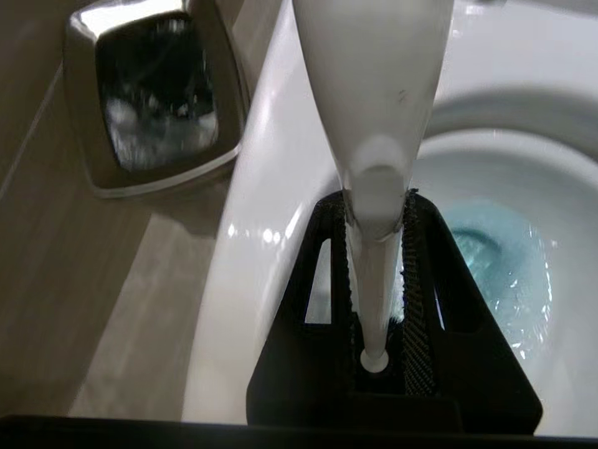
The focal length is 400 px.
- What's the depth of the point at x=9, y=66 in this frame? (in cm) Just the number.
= 43.1
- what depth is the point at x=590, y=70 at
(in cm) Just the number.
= 22.5
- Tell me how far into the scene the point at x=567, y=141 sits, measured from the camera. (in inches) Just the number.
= 10.6
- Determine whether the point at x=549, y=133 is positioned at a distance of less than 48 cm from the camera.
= yep
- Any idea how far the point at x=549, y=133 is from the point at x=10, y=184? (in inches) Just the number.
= 21.0
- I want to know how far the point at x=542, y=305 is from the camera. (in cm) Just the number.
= 34.6
